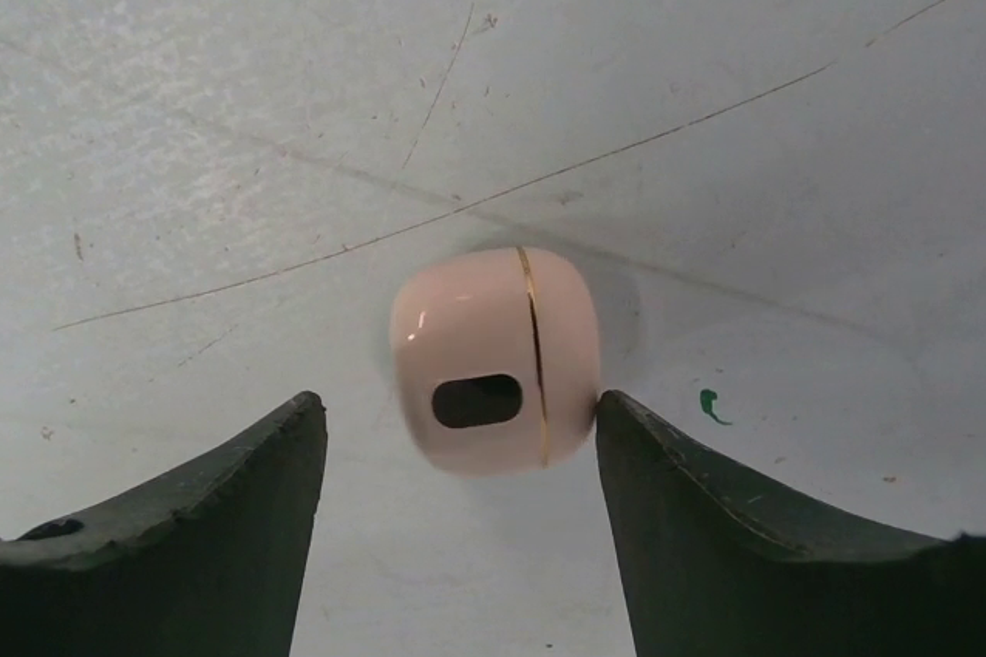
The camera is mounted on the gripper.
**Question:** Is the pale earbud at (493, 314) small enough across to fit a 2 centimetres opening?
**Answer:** No

